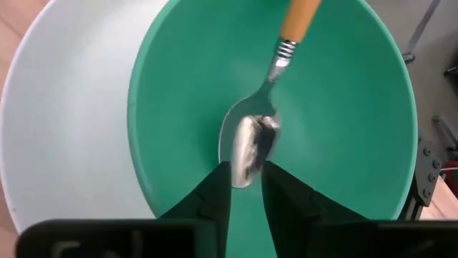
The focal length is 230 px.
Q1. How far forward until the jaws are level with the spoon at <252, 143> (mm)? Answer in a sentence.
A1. The spoon at <252, 143> lies ahead of the gripper tips, along the gripper axis, by 7 millimeters.

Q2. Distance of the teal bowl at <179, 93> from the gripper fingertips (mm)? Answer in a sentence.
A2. The Euclidean distance from the gripper fingertips to the teal bowl at <179, 93> is 54 millimeters.

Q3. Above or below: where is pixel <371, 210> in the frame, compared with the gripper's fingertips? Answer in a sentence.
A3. Pixel <371, 210> appears below the gripper's fingertips in the frame.

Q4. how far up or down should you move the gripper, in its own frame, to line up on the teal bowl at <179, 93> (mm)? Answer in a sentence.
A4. The up/down move of the end effector in its own frame that lines it up with the teal bowl at <179, 93> is 31 millimeters up.

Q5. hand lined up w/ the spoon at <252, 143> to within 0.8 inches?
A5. yes

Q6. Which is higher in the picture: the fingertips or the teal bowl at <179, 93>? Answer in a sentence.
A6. The teal bowl at <179, 93> is higher in the picture.

